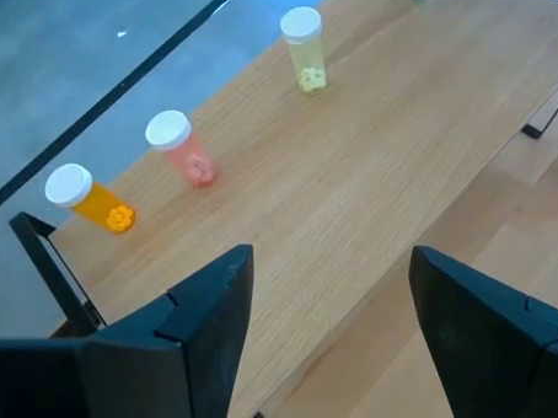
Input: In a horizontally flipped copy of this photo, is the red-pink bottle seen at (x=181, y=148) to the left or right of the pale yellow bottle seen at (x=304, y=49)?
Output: right
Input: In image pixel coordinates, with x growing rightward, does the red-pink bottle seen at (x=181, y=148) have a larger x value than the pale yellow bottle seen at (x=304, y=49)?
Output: no
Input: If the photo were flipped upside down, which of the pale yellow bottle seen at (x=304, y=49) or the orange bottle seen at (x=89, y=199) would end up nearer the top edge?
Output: the orange bottle
